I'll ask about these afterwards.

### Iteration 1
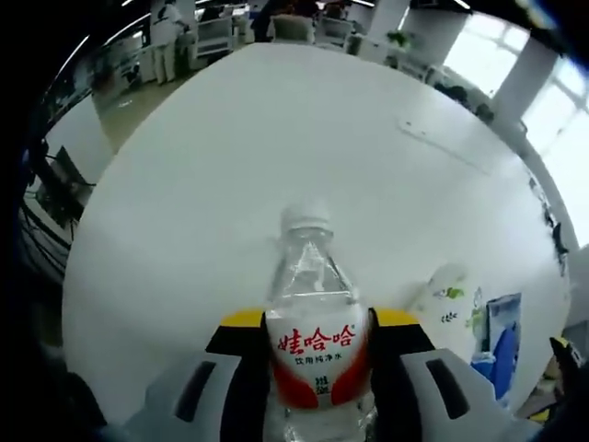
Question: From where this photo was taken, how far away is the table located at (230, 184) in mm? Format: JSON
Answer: {"estimate_mm": 172}

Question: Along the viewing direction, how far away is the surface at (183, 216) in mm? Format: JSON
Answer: {"estimate_mm": 148}

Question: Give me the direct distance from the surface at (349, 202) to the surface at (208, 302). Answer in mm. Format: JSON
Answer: {"estimate_mm": 153}

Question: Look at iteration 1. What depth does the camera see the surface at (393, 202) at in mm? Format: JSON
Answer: {"estimate_mm": 200}


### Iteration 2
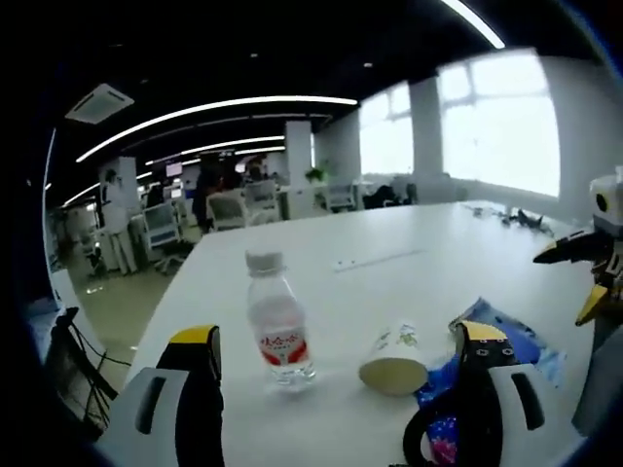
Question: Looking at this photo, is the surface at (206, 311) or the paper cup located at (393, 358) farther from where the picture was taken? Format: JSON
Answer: {"estimate": "surface at (206, 311)"}

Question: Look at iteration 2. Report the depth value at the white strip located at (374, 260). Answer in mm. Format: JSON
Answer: {"estimate_mm": 545}

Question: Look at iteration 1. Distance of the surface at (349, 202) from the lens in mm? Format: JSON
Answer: {"estimate_mm": 187}


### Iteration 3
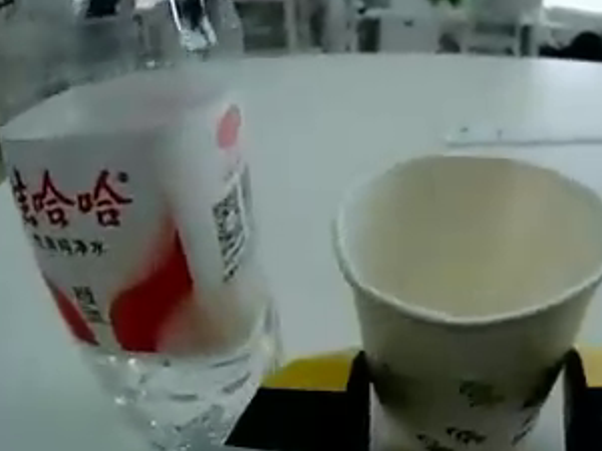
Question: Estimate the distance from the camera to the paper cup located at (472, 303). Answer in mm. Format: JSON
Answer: {"estimate_mm": 121}


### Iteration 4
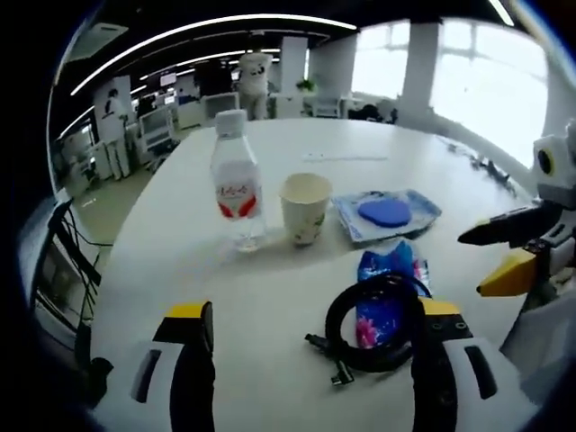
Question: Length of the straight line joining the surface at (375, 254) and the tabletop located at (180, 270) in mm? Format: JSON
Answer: {"estimate_mm": 267}

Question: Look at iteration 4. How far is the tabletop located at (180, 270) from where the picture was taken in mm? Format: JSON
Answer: {"estimate_mm": 215}


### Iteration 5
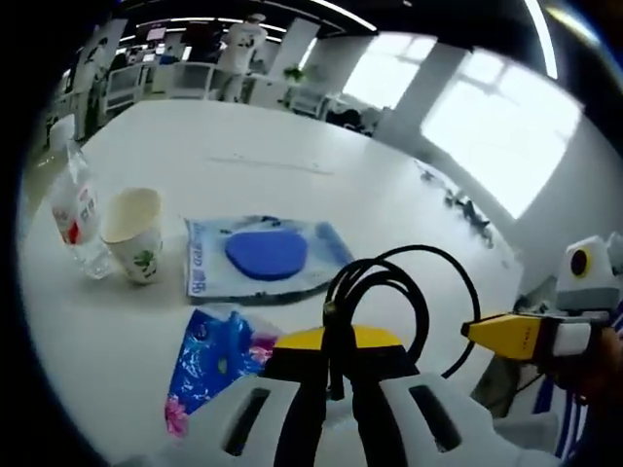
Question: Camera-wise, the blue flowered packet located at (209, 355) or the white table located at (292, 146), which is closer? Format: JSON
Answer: {"estimate": "blue flowered packet"}

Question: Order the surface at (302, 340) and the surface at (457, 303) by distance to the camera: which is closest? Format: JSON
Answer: {"estimate": "surface at (302, 340)"}

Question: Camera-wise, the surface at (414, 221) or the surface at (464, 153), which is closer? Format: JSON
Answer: {"estimate": "surface at (414, 221)"}


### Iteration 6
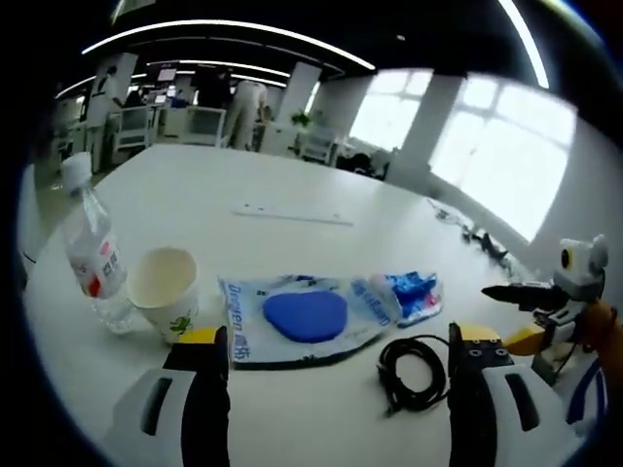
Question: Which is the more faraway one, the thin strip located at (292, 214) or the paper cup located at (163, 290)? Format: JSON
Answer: {"estimate": "thin strip"}

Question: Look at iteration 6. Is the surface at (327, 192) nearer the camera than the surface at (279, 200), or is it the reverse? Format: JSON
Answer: {"estimate": "surface at (279, 200)"}

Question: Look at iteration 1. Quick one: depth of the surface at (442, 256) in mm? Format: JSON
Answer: {"estimate_mm": 180}

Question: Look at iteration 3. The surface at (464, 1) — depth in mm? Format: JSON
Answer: {"estimate_mm": 2925}

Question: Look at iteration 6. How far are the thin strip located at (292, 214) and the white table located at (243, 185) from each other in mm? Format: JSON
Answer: {"estimate_mm": 181}

